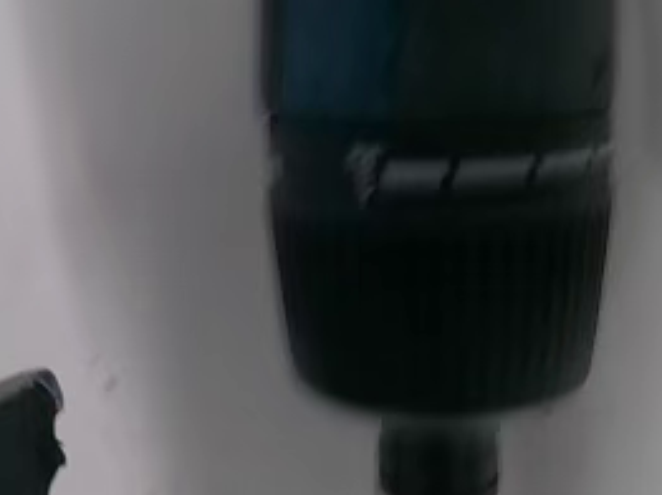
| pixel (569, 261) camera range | 10.0 centimetres. |
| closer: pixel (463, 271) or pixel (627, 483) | Pixel (463, 271). |
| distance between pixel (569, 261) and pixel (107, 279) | 7.7 centimetres. |
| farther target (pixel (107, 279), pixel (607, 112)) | Pixel (107, 279). |
